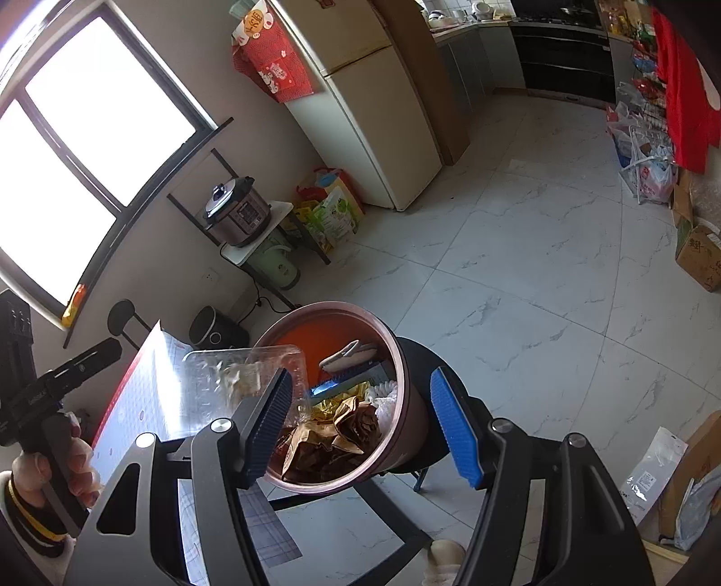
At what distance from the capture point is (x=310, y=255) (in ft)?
5.511

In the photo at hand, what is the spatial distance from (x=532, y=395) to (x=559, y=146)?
1.606 m

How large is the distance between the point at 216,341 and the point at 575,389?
5.366ft

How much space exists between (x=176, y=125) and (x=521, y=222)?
194.7 centimetres

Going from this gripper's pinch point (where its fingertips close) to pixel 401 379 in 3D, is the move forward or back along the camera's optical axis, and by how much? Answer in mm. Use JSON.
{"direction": "forward", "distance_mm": 159}

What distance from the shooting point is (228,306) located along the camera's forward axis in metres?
1.627

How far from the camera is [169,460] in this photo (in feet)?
0.199

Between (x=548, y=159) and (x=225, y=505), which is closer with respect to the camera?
(x=225, y=505)

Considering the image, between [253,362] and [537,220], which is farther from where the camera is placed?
[537,220]

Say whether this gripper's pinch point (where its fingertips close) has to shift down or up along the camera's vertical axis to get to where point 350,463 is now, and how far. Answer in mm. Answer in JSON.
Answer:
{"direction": "down", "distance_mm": 162}

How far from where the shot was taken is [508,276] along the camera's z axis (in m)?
1.036

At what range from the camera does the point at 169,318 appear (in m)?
1.356

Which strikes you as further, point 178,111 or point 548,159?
point 548,159

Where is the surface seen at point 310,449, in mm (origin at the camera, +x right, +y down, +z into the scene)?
(-57, 176, 290)

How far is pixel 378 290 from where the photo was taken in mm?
1307

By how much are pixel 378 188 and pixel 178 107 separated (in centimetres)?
131.1

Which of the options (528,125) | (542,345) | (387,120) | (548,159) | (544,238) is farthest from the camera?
(528,125)

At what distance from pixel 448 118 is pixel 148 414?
1944 millimetres

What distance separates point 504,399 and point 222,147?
1763mm

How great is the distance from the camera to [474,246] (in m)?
1.192

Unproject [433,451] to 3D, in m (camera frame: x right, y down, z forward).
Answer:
(0.144, 0.293, 0.465)

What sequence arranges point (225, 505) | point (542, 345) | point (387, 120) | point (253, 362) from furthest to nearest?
point (387, 120) → point (542, 345) → point (253, 362) → point (225, 505)

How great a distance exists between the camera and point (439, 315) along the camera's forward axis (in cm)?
109.7

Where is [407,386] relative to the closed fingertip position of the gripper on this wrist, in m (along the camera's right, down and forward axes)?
(0.051, 0.057, 0.156)

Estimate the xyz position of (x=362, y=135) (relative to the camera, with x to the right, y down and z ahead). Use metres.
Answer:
(0.020, -0.756, 1.118)

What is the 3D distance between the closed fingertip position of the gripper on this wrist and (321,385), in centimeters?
29.6

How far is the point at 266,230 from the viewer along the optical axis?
1.216 m
